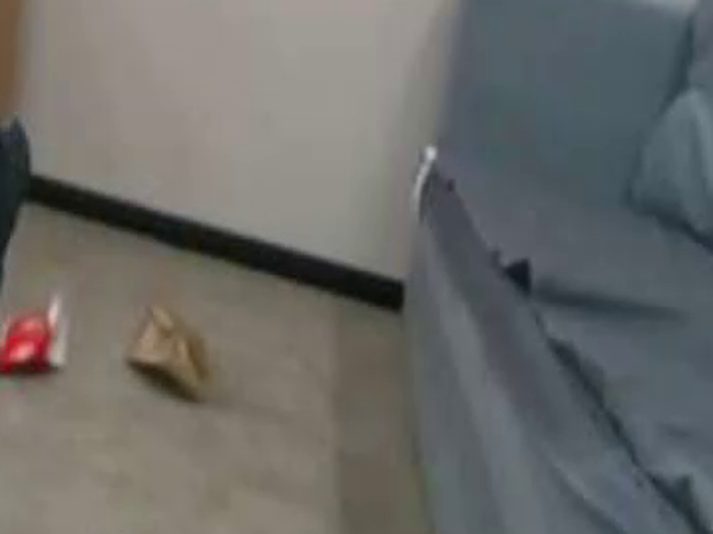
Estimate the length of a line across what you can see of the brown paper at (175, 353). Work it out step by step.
Physical span ≈ 12.4 cm
Opposite edges: (138, 331), (210, 374)
Span in the image = √((210 − 138)² + (374 − 331)²) = 84 px
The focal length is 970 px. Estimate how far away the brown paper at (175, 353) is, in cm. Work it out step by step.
Depth = focal length × physical span ÷ span in the image = 970 × 12.4 ÷ 84 = 143.2 cm
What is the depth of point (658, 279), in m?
1.07
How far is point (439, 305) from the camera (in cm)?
126.2
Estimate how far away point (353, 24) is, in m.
1.96
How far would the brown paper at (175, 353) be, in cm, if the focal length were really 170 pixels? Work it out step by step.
Depth = focal length × physical span ÷ span in the image = 170 × 12.4 ÷ 84 = 25.1 cm
